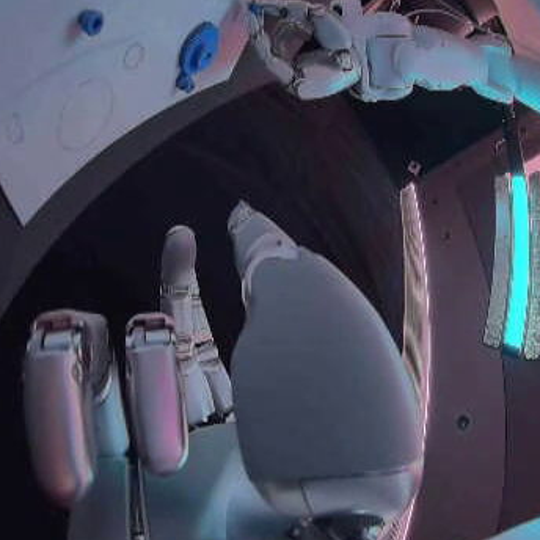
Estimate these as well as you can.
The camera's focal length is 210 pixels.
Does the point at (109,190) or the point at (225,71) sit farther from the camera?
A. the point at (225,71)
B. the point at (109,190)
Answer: A. the point at (225,71)
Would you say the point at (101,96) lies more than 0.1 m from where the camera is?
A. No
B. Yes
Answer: B. Yes
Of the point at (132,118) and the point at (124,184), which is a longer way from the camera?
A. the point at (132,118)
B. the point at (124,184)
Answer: B. the point at (124,184)
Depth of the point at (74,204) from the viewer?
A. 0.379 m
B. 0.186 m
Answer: B. 0.186 m
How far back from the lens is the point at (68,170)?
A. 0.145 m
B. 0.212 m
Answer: A. 0.145 m
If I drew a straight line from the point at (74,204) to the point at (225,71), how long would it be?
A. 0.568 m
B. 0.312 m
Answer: B. 0.312 m
